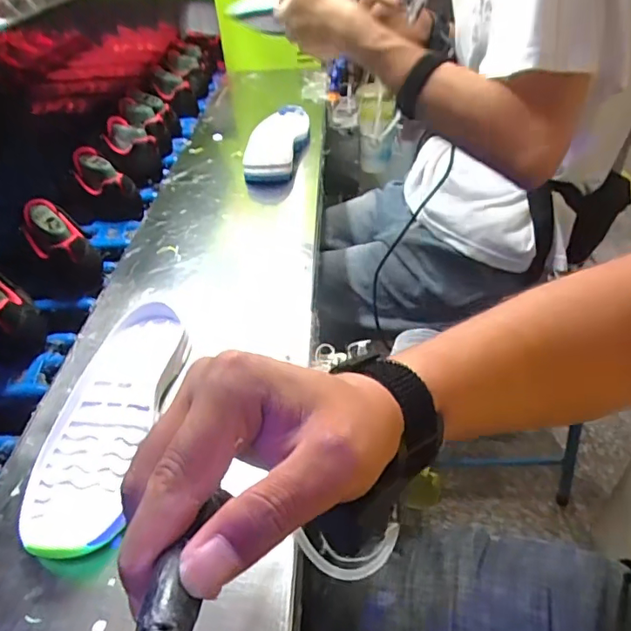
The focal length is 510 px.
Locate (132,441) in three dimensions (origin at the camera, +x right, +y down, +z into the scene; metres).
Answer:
(-0.147, 0.101, 0.408)

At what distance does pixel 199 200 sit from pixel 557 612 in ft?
2.02

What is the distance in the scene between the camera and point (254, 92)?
113.8 cm

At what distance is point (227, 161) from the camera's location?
0.82 m

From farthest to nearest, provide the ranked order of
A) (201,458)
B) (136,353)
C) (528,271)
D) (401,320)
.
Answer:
(401,320) > (528,271) > (136,353) > (201,458)

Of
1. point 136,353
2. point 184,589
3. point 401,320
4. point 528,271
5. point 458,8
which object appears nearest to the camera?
point 184,589

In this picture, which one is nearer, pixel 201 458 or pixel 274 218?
pixel 201 458

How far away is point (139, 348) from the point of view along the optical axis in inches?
19.00

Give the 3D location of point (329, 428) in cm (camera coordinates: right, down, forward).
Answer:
(0.5, 4.1, 18.5)

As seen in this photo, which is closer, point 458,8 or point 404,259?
point 458,8

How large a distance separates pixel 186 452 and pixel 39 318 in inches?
17.34

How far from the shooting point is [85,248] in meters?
0.61

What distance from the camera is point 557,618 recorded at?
0.38 meters

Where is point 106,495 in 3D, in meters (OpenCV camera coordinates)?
(-0.154, 0.132, 0.375)

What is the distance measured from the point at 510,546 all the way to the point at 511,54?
2.335ft

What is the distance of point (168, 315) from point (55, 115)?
37.13 inches

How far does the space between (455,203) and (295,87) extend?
0.57 m

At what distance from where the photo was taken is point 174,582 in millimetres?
154

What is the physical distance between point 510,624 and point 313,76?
41.17 inches

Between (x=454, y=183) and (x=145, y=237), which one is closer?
(x=145, y=237)

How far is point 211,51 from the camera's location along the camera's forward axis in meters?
1.17

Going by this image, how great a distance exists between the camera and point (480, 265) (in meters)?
0.73

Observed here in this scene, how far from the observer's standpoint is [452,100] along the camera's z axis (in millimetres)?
485
